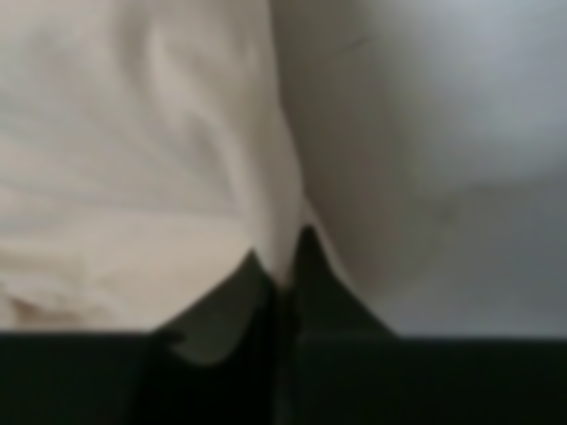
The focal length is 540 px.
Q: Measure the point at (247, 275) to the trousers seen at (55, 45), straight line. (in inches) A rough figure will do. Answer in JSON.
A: {"value_in": 4}
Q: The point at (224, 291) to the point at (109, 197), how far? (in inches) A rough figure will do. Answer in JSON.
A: {"value_in": 5}
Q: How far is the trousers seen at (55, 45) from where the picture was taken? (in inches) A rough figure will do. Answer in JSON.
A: {"value_in": 6}
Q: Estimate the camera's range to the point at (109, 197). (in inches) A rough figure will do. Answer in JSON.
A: {"value_in": 8}
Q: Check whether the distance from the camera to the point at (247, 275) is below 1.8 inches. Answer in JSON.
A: {"value": false}
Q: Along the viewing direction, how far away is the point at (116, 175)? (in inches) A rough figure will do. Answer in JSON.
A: {"value_in": 7}
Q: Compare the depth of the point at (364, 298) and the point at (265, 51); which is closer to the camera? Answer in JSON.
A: {"value": "point at (265, 51)"}
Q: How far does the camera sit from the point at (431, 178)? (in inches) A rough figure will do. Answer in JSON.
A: {"value_in": 6}
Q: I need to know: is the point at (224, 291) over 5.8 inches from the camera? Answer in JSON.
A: {"value": false}
